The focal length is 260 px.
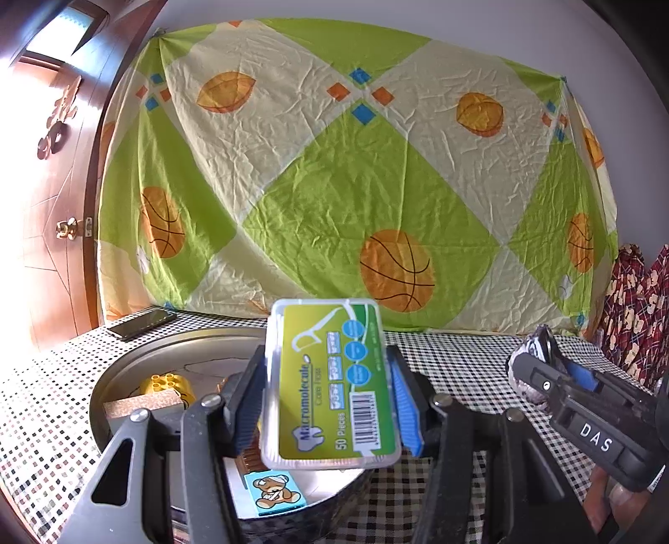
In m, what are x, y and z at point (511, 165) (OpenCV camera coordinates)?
(0.411, -0.267, 0.411)

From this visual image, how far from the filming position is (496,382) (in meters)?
0.314

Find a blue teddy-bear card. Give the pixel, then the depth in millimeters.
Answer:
(274, 490), 122 millimeters

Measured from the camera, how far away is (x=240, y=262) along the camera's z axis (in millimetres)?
504

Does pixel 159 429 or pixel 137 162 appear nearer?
pixel 159 429

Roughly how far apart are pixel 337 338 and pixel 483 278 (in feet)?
1.599

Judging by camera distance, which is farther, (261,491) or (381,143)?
(381,143)

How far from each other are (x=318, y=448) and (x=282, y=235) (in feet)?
1.425

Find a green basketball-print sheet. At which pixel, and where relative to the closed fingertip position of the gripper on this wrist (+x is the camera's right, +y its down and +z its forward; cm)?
[335, 188], offset (1.5, -21.2, 31.4)

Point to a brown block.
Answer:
(142, 408)

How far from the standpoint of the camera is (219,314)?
517 mm

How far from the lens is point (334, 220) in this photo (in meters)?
0.460

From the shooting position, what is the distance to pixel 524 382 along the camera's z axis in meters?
0.128

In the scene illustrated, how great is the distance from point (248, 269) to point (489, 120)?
0.632 metres

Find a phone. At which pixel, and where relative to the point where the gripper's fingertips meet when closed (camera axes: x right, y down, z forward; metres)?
[142,324], offset (-0.365, 0.042, 0.278)

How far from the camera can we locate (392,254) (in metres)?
0.468

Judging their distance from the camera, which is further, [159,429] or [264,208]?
[264,208]

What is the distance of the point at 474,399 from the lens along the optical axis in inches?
11.09

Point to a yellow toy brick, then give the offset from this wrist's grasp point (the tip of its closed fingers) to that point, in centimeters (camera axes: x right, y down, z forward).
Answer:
[167, 385], offset (-15.4, 6.1, 6.9)

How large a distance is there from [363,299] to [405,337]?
412mm

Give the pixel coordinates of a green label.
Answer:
[330,385]

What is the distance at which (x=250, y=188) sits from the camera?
1.491 feet

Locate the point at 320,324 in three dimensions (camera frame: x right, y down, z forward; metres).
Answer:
(-0.003, 0.017, 0.111)
